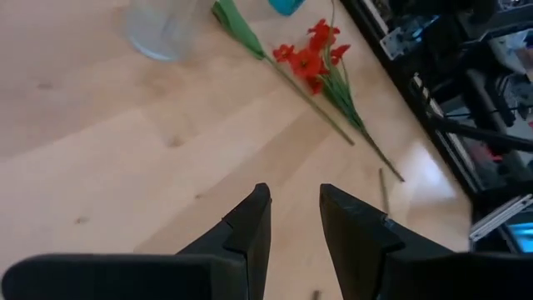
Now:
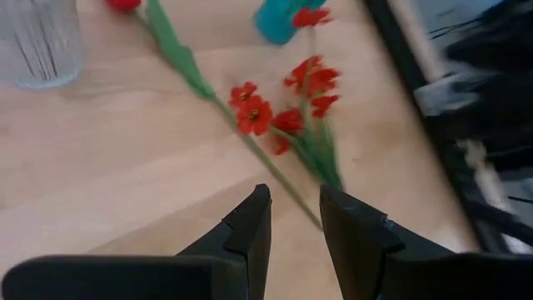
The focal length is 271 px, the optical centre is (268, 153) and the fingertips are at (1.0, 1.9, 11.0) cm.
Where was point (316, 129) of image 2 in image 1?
[335, 73]
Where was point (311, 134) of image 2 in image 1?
[333, 77]
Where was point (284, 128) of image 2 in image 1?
[317, 74]
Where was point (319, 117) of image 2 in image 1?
[336, 63]
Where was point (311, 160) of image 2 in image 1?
[337, 96]
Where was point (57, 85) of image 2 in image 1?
[175, 58]
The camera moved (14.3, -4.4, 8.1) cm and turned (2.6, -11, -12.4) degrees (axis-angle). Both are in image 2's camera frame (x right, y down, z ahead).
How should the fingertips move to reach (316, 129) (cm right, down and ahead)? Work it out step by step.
Match in image 1: (335, 73)
Lens distortion: small
With the camera's turn undone = (335, 73) rotated by (-2.6, 11, 12.4) degrees = (408, 104)
Parallax in x = 408 - 316 = 92 px
Pixels from centre = 408 - 268 = 140 px
Depth = (focal length * move right - pixels from centre * move ahead) / parallax = (271 * 14.3 - 140 * 8.1) / 92 = (3875.3 - 1134) / 92 = 2741.3 / 92 = 29.8 cm
Right of the camera = (x - centre x) * depth / focal length = (316 - 268) * 29.8 / 271 = 5.3 cm
Down from the camera = (y - centre y) * depth / focal length = (129 - 153) * 29.8 / 271 = -2.6 cm
From the fingertips = (right, down, depth) - fingertips = (5.3, -2.6, 29.8) - (1.0, 1.9, 11.0) = (4.3, -4.5, 18.8) cm
Between the fingers? no
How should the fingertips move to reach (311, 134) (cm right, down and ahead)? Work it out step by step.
Match in image 1: (333, 77)
Lens distortion: small
With the camera's turn undone = (333, 77) rotated by (-2.6, 11, 12.4) degrees = (405, 107)
Parallax in x = 405 - 311 = 94 px
Pixels from centre = 405 - 268 = 137 px
Depth = (focal length * move right - pixels from centre * move ahead) / parallax = (271 * 14.3 - 137 * 8.1) / 94 = (3875.3 - 1109.7) / 94 = 2765.6 / 94 = 29.4 cm
Right of the camera = (x - centre x) * depth / focal length = (311 - 268) * 29.4 / 271 = 4.7 cm
Down from the camera = (y - centre y) * depth / focal length = (134 - 153) * 29.4 / 271 = -2.1 cm
From the fingertips = (right, down, depth) - fingertips = (4.7, -2.1, 29.4) - (1.0, 1.9, 11.0) = (3.7, -4.0, 18.4) cm
Between the fingers? no
